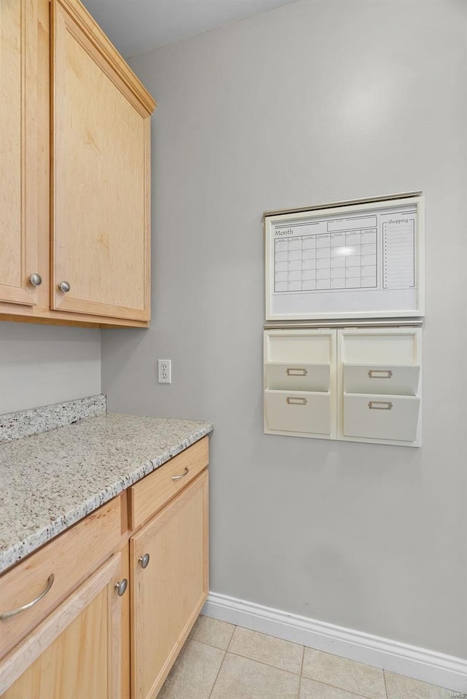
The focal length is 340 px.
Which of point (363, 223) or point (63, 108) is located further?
point (363, 223)

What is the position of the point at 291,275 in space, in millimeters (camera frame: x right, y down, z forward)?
(235, -301, 1383)

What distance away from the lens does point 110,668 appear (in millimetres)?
883

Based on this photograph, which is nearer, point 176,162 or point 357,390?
point 357,390

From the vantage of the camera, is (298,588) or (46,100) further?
(298,588)

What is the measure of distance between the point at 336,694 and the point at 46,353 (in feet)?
5.44

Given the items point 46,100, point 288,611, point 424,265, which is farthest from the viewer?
point 288,611

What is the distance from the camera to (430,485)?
1.25m

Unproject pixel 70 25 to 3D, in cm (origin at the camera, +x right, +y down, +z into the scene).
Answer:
(-52, -103, 108)

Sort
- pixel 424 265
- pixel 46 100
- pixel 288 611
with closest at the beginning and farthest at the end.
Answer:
pixel 46 100
pixel 424 265
pixel 288 611

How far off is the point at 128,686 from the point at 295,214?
1642 millimetres

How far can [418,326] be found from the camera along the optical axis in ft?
4.03

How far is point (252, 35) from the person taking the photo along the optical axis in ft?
4.73

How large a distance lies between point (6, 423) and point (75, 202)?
0.80m

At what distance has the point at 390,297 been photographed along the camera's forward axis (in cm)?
126

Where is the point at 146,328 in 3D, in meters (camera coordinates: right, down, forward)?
(-0.41, -0.10, 1.62)

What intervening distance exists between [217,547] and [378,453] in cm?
83

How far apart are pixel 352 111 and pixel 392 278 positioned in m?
0.67

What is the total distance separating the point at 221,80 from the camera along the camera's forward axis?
1.49m

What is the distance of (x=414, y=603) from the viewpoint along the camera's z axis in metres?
1.27

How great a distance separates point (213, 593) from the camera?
5.06 ft

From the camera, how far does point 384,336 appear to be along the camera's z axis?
49.8 inches

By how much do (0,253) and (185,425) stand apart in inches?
35.9
